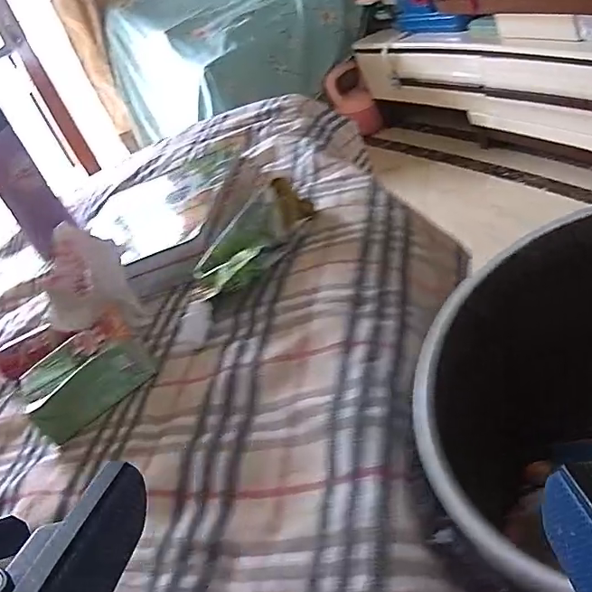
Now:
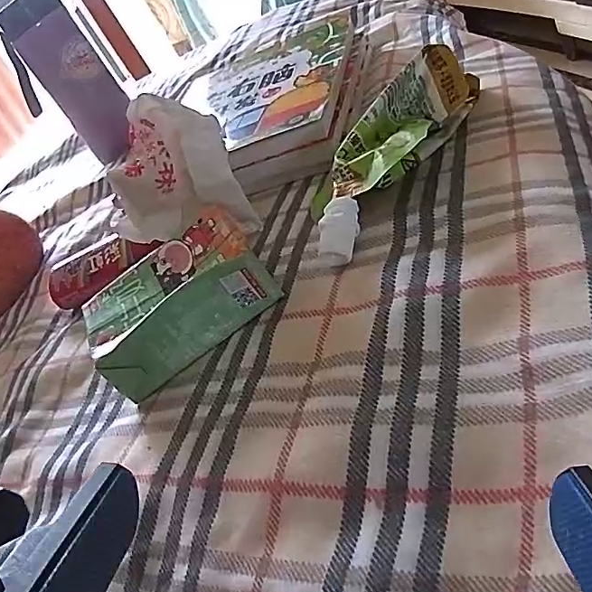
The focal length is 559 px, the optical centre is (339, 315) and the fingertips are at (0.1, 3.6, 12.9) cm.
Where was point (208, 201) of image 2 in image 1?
[112, 301]
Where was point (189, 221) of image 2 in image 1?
[95, 317]
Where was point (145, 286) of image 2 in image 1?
[64, 362]
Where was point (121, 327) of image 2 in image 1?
[47, 391]
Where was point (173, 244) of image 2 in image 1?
[84, 333]
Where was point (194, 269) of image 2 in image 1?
[97, 351]
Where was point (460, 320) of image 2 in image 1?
[259, 384]
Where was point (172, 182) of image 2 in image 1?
[85, 288]
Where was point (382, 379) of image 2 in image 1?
[206, 423]
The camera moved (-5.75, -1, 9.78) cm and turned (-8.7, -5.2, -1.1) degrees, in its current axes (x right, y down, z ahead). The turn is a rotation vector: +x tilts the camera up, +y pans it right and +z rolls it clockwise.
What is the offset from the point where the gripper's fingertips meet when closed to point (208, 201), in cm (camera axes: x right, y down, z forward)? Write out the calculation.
Same point in image 1: (112, 301)
Lens distortion: too large to triangulate
Estimated depth: about 27.4 cm
Right of the camera: about -6.7 cm
Down from the camera: about -5.8 cm
Offset = (right, down, depth) - fingertips = (-6.7, -5.8, 27.4) - (0.1, 3.6, 12.9) = (-6.8, -9.4, 14.5) cm
Between the fingers? no
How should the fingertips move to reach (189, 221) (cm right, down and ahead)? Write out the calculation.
Same point in image 1: (95, 317)
Lens distortion: too large to triangulate
Estimated depth: about 27.1 cm
Right of the camera: about -7.6 cm
Down from the camera: about -4.7 cm
Offset = (right, down, depth) - fingertips = (-7.6, -4.7, 27.1) - (0.1, 3.6, 12.9) = (-7.7, -8.3, 14.2) cm
Between the fingers? no
